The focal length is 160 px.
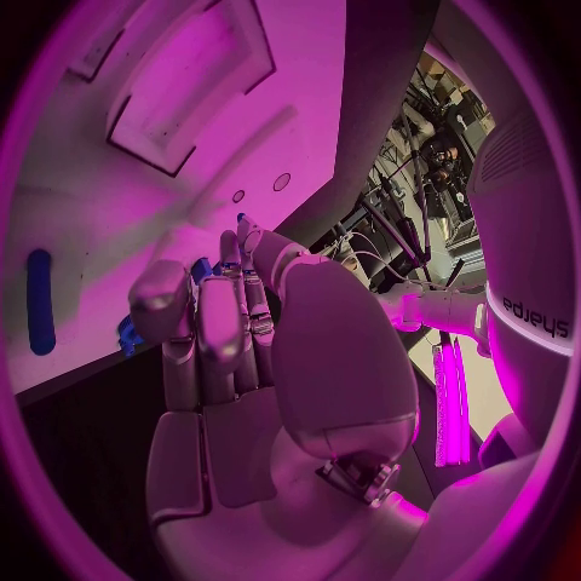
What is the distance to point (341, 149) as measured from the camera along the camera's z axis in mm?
186

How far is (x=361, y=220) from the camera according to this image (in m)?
1.373

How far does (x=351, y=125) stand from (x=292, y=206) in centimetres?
12.4

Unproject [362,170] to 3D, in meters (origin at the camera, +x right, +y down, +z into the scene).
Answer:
(0.169, -0.212, 0.302)

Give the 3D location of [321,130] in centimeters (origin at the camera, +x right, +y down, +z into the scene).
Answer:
(3.5, -12.6, 13.0)

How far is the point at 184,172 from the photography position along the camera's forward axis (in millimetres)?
83

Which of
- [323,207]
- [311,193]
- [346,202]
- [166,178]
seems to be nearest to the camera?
[166,178]

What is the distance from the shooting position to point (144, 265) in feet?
0.375

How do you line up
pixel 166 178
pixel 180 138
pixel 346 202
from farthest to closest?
pixel 346 202
pixel 166 178
pixel 180 138

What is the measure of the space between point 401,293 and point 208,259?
1.535ft

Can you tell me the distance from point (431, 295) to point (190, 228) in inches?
21.89

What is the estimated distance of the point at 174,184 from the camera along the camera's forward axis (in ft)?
0.278

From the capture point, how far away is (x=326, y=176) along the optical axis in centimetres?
22.4

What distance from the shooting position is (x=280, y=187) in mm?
167

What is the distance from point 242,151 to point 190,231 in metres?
0.073

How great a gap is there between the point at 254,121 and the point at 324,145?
10.5cm

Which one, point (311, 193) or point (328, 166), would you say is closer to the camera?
point (328, 166)

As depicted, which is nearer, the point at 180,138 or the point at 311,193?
the point at 180,138

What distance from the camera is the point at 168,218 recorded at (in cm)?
10.2

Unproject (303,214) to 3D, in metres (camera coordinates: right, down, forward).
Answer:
(0.033, -0.117, 0.306)

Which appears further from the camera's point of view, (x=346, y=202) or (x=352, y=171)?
(x=346, y=202)

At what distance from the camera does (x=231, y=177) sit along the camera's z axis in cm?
11.0

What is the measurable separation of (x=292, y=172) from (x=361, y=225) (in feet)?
4.930
